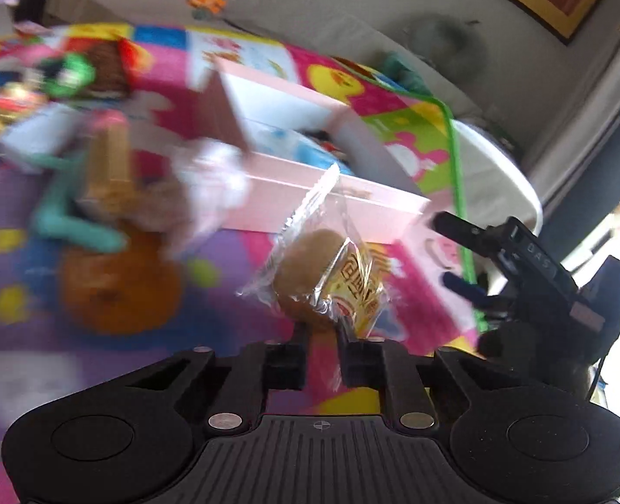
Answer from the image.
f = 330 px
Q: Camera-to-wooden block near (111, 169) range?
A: 15.7 cm.
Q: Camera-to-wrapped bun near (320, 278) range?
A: 13.8 cm.
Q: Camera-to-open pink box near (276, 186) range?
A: 22.4 cm.
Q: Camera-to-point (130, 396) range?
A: 6.4 cm.
